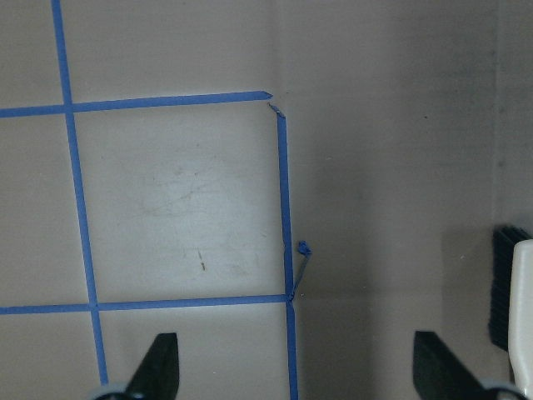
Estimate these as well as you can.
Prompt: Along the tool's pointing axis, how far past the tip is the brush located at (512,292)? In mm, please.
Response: Approximately 239 mm

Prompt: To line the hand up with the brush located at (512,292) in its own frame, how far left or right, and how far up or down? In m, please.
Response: Right: 0.241 m; down: 0.064 m

